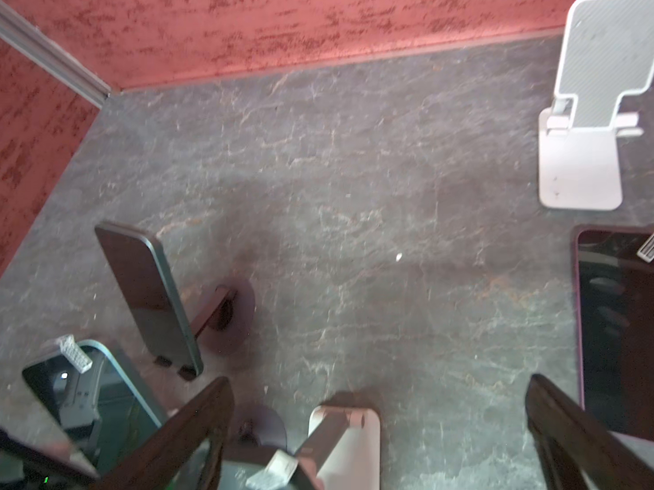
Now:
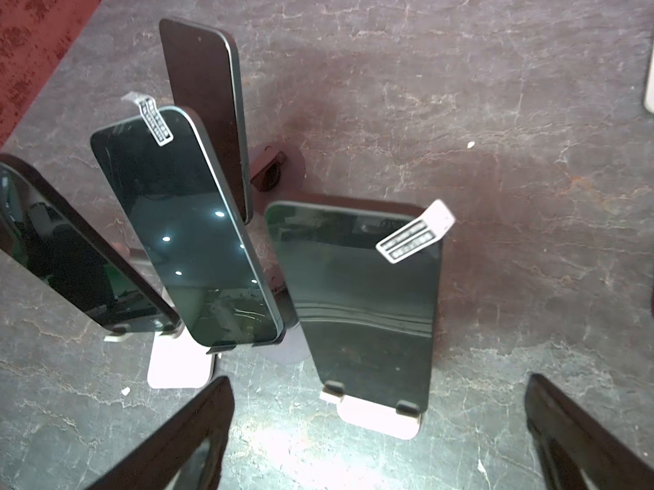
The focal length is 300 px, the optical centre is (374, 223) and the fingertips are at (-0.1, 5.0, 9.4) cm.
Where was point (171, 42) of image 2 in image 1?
[106, 243]
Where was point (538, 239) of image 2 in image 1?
[468, 346]
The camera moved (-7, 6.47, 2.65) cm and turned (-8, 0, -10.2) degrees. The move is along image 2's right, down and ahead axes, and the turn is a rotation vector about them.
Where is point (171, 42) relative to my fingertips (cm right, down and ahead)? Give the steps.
Match in image 1: (106, 243)
Lens distortion: small, but non-square pixels can throw off triangulation
Depth by eye ≈ 22.0 cm
Right of the camera ≈ -14.9 cm
Down from the camera ≈ -12.5 cm
From the fingertips = (right, down, depth) − fingertips = (-14.9, -12.5, 22.0) − (-0.1, 5.0, 9.4) = (-14.8, -17.5, 12.6) cm
Would closing now pinch that exact spot? no
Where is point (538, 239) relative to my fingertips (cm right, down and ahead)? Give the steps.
Match in image 1: (468, 346)
Lens distortion: small
Without the rotation = (468, 346) rotated by (8, 0, 10.2) degrees = (445, 313)
Parallax in x = 445 − 538 = -93 px
Pixels from centre = 445 − 374 = 71 px
Depth = (focal length × move right − pixels from centre × move ahead) ÷ parallax = (300 × (-7) − 71 × 2.65) ÷ (-93) = (-2100 − 188.15) ÷ (-93) = -2288.15 ÷ (-93) = 24.6 cm
Right of the camera = (x − centre x) × depth ÷ focal length = (538 − 374) × 24.6 ÷ 300 = 13.4 cm
Down from the camera = (y − centre y) × depth ÷ focal length = (239 − 223) × 24.6 ÷ 300 = 1.3 cm
From the fingertips = (right, down, depth) − fingertips = (13.4, 1.3, 24.6) − (-0.1, 5.0, 9.4) = (13.5, -3.7, 15.2) cm
Would closing now pinch that exact spot? no
